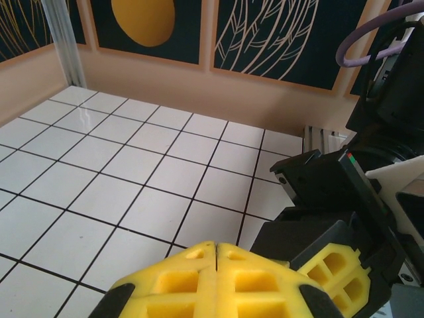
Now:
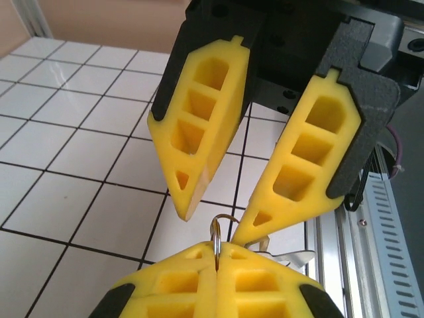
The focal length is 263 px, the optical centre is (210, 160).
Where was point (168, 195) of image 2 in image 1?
[173, 244]
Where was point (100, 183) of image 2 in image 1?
[113, 227]
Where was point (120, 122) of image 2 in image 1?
[137, 169]
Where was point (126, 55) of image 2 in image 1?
[149, 110]
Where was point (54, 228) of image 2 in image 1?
[67, 266]
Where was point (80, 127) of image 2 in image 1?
[101, 172]
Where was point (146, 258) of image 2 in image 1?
hidden
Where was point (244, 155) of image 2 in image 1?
[246, 213]
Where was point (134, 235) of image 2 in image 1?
hidden
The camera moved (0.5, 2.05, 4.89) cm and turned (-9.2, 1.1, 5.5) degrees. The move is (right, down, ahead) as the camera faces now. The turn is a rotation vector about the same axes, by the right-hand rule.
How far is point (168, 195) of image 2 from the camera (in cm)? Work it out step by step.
Match in image 1: (173, 244)
Lens distortion: small
Without the rotation = (173, 244) rotated by (9.2, -1.1, -5.5) degrees = (175, 203)
Disparity in y = 203 − 195 = 8 px, too small to triangulate
Depth ≈ 38.4 cm
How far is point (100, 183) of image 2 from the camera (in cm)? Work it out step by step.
Match in image 1: (113, 227)
Lens distortion: small
Without the rotation = (113, 227) rotated by (9.2, -1.1, -5.5) degrees = (115, 193)
Disparity in x = 115 − 100 = 15 px
Pixels from centre = 115 − 210 = -95 px
Depth = (focal length × move right − pixels from centre × move ahead) / disparity = (263 × 0.5 − (-95) × 4.89) / 15 = (131.5 − (-464.55)) / 15 = 596.05 / 15 = 39.7 cm
